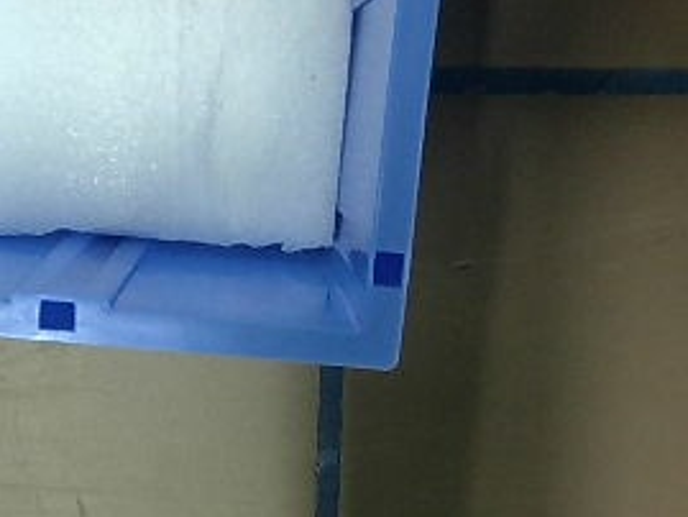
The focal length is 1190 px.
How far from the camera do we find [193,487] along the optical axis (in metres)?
0.492

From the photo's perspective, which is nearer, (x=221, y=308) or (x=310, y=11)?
(x=221, y=308)

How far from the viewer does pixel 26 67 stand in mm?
432

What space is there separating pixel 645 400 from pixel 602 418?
0.019 metres

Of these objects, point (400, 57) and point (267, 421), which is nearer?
point (400, 57)

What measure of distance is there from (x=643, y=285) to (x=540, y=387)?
5.7cm

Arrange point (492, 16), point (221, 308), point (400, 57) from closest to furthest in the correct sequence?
point (400, 57)
point (221, 308)
point (492, 16)

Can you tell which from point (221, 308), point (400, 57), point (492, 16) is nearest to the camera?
point (400, 57)

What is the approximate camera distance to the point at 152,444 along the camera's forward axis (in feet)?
1.602

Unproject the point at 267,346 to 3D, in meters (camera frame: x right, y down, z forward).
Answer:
(-0.023, 0.027, 0.362)

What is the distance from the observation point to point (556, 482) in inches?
19.91

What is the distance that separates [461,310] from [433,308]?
0.038 ft

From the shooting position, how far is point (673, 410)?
0.505m

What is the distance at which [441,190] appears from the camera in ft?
1.588

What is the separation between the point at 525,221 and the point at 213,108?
0.444 ft

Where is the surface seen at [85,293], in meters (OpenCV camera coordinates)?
(-0.082, 0.011, 0.370)

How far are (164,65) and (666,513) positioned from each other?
0.914 feet

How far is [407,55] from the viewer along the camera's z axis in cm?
34.4

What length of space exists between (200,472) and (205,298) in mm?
132

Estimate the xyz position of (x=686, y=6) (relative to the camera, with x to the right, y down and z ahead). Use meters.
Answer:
(0.130, -0.095, 0.482)

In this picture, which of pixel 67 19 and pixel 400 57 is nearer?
pixel 400 57

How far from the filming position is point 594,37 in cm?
48.1

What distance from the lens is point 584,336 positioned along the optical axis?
498mm
